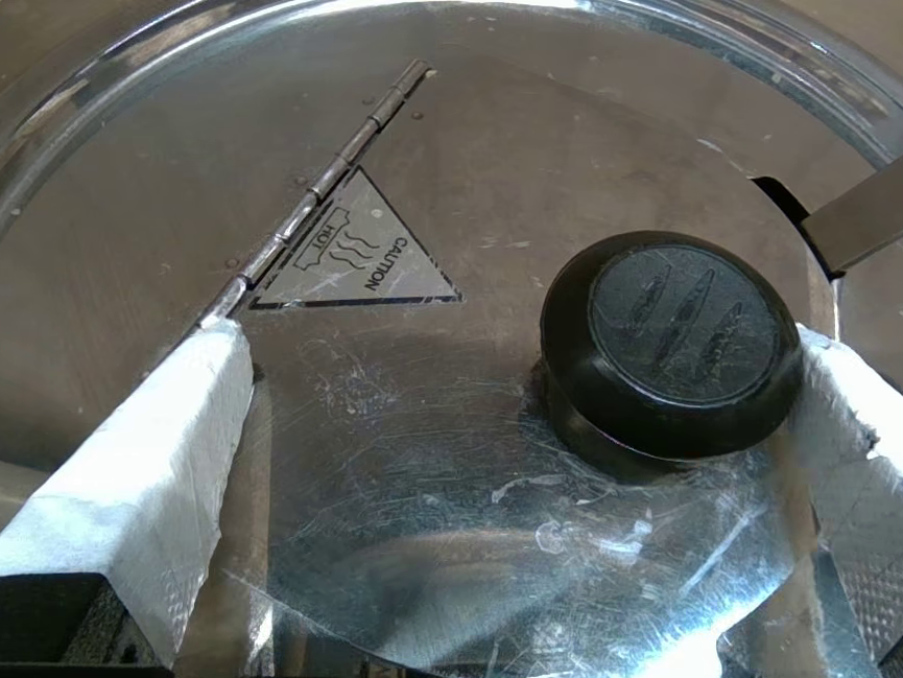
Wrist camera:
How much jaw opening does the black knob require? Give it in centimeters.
4.0 centimeters or so.
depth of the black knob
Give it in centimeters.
Estimated at 10.8 centimeters.
